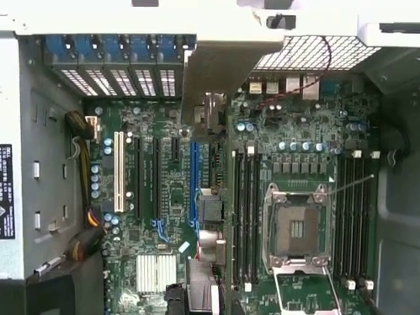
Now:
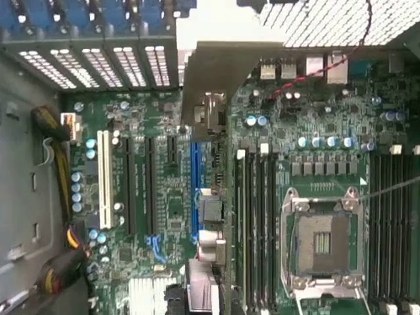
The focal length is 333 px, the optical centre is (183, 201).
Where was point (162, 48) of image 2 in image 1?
[172, 71]
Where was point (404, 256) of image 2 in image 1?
[363, 241]
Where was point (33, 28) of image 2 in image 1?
[76, 53]
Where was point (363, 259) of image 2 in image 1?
[330, 243]
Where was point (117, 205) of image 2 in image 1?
[129, 193]
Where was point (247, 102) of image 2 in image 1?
[238, 111]
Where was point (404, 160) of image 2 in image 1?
[364, 162]
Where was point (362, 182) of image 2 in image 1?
[330, 180]
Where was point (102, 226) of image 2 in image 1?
[116, 211]
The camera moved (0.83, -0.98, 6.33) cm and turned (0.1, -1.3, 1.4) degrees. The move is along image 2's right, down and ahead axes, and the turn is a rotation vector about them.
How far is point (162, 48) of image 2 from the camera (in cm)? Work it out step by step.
Same point in image 1: (172, 71)
Lens distortion: small
Corrected for the turn = (172, 71) rotated by (-0.1, 1.3, -1.4) degrees = (176, 72)
Disparity in y = 72 - 48 = 24 px
Pixels from centre = 72 - 201 = -129 px
Depth = (focal length · move down - pixels from centre · move ahead) / disparity = (333 · (-0.98) - (-129) · 6.33) / 24 = (-326.34 - (-816.57)) / 24 = 490.23 / 24 = 20.4 cm
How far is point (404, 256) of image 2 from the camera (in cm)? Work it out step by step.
Same point in image 1: (363, 241)
Lens distortion: small
Corrected for the turn = (363, 241) rotated by (-0.1, 1.3, -1.4) degrees = (374, 238)
Disparity in x = 374 - 404 = -30 px
Pixels from centre = 374 - 183 = 191 px
Depth = (focal length · move right - pixels from centre · move ahead) / disparity = (333 · 0.83 - 191 · 6.33) / (-30) = (276.39 - 1209.03) / (-30) = -932.64 / (-30) = 31.1 cm
